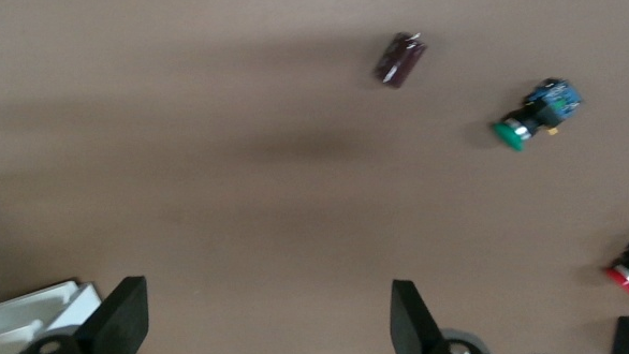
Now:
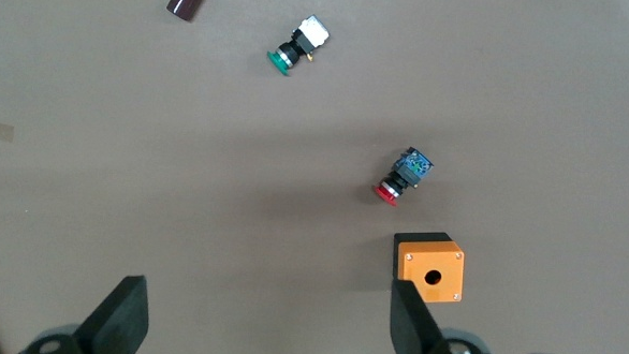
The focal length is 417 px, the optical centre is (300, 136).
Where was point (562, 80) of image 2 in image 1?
out of view
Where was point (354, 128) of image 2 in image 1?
[586, 204]
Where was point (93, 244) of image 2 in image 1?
[270, 325]
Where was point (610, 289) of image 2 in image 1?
out of view
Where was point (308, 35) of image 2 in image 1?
[556, 107]
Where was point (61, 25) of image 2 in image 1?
[240, 94]
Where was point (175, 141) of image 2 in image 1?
[370, 220]
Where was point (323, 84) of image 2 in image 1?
[555, 155]
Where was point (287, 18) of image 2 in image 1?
[518, 80]
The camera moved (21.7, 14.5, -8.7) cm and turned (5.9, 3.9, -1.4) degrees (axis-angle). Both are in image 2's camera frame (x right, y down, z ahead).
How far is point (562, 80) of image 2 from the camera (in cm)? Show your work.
Same point in image 1: out of view, so can't triangulate
Estimated depth: about 55.1 cm
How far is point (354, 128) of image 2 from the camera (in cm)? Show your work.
Same point in image 1: (586, 204)
Lens distortion: small
Without the rotation = (586, 204) rotated by (-5.9, -3.9, 1.4) degrees = (550, 252)
Disparity in x = 550 - 354 = 196 px
Pixels from centre = 550 - 300 = 250 px
Depth = (focal length * move right - pixels from centre * move ahead) / disparity = (417 * 21.7 - 250 * (-8.7)) / 196 = (9048.9 - (-2175)) / 196 = 11223.9 / 196 = 57.3 cm
